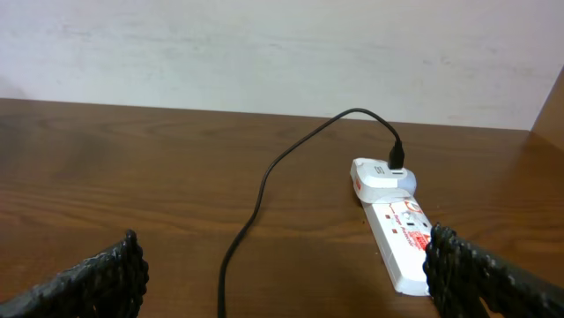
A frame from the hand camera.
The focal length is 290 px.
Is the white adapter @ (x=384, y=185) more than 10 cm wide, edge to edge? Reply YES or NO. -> NO.
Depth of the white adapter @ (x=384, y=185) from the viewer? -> 32.9 cm.
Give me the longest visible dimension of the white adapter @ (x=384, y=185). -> 15.3 cm.
